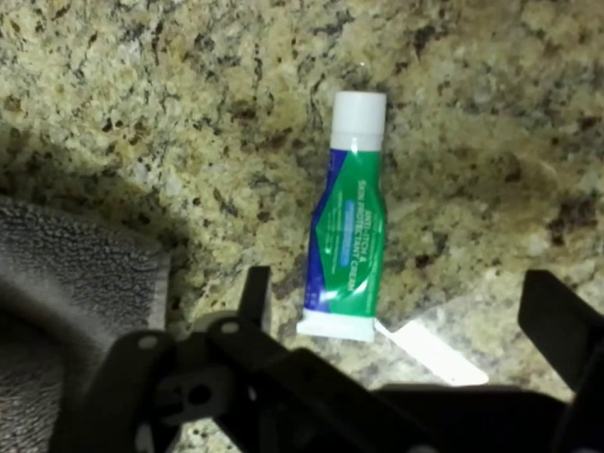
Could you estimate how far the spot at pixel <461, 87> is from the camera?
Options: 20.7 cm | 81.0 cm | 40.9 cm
20.7 cm
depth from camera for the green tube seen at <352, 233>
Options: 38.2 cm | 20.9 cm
20.9 cm
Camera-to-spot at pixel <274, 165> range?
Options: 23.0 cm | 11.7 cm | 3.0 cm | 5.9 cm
23.0 cm
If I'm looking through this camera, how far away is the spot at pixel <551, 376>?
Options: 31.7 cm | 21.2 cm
21.2 cm
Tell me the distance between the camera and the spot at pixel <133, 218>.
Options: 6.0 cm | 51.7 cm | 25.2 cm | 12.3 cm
25.2 cm
